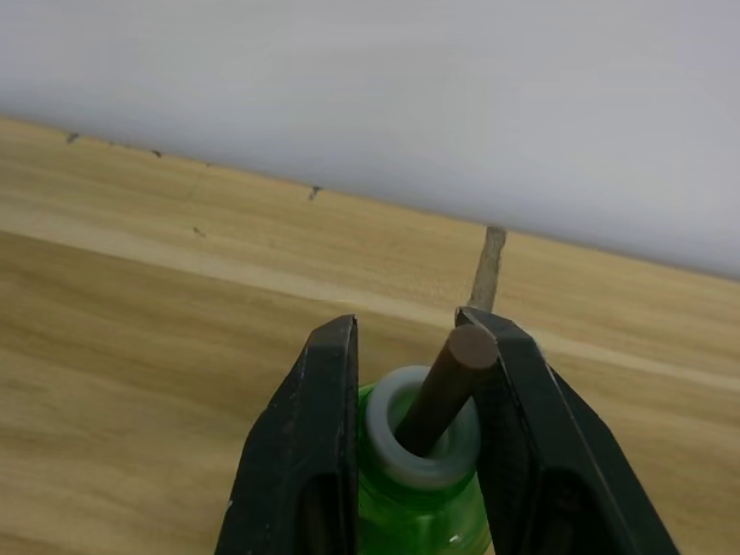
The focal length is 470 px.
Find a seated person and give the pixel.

Not found

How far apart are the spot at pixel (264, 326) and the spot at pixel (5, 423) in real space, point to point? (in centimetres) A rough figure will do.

7cm

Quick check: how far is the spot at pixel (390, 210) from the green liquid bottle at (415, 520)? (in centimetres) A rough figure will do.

14cm

